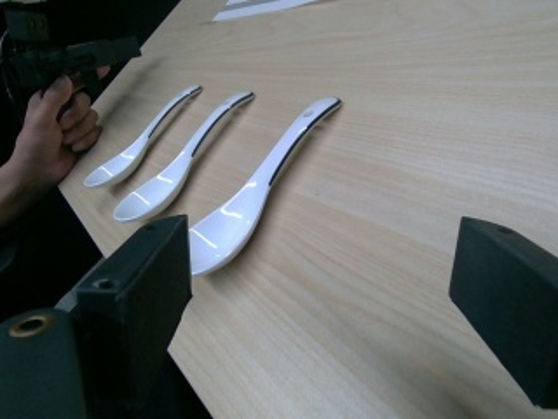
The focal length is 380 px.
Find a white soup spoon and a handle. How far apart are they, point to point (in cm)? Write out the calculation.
White soup spoon: pixel (220, 233), depth ~ 19.8 cm
Handle: pixel (326, 105), depth ~ 21.7 cm
Gap in the image plane ~ 9.2 cm
Depth gap = 21.7 - 19.8 = 1.9 cm
Distance = sqrt(gap in the image plane**2 + depth gap**2) = sqrt(9.2**2 + 1.9**2) = 9.4 cm
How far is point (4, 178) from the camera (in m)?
0.414
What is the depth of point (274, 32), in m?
0.329
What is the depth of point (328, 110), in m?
0.216
